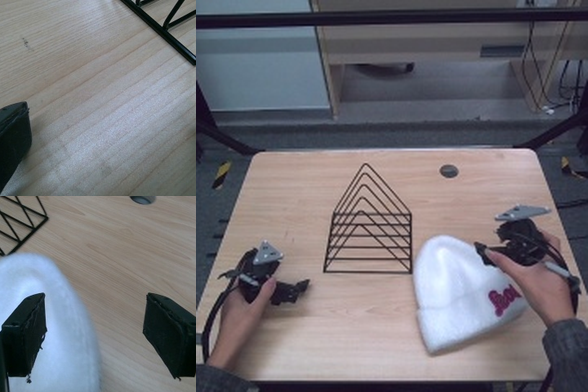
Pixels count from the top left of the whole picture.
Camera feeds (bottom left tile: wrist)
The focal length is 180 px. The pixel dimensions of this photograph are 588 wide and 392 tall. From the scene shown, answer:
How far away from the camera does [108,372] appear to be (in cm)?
18.8

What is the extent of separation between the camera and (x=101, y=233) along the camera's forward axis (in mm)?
273

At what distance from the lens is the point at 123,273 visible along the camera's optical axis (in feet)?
0.806

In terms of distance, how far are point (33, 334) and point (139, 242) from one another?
0.237 m

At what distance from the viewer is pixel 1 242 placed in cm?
24.3

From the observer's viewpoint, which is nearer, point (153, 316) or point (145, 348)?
point (153, 316)

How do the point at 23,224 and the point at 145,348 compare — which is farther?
the point at 23,224

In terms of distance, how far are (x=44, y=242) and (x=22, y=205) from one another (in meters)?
0.079

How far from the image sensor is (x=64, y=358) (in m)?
0.172

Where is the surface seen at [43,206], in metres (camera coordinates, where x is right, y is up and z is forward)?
(-0.090, 0.146, 0.286)

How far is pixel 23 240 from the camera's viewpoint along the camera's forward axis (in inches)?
9.68

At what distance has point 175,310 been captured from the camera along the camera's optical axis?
8.2 cm

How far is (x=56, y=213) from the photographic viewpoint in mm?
281

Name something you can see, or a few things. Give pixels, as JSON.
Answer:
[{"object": "grommet", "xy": [142, 198]}]

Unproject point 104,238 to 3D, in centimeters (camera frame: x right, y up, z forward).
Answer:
(0.9, 8.5, 27.0)

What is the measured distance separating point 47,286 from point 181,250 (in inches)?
8.15

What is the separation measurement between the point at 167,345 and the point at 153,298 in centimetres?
2.5

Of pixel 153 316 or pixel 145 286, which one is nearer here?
pixel 153 316
